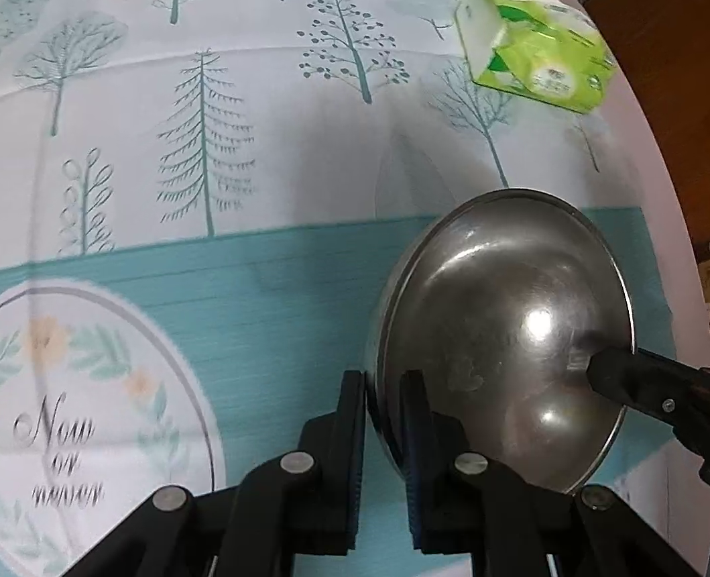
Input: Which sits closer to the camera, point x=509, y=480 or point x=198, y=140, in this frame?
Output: Comparing point x=509, y=480 with point x=198, y=140, the nearer to the camera is point x=509, y=480.
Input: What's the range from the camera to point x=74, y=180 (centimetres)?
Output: From where the picture was taken, point x=74, y=180 is about 20.9 centimetres away.
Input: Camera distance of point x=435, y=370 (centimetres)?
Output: The distance between the lens and point x=435, y=370 is 13.6 centimetres.
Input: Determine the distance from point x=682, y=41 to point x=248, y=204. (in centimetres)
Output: Point x=248, y=204 lies at a distance from point x=682, y=41 of about 183.2 centimetres.
